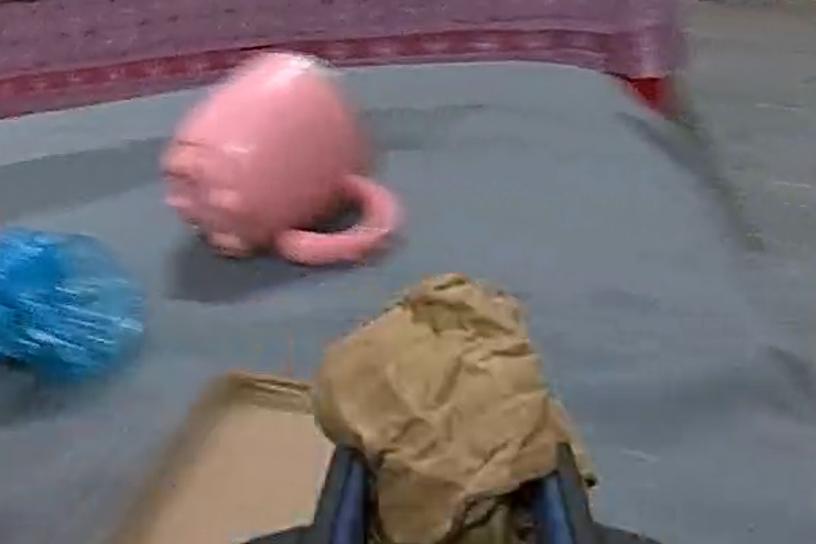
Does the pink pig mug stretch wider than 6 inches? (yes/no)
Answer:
no
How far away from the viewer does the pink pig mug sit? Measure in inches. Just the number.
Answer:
13.4
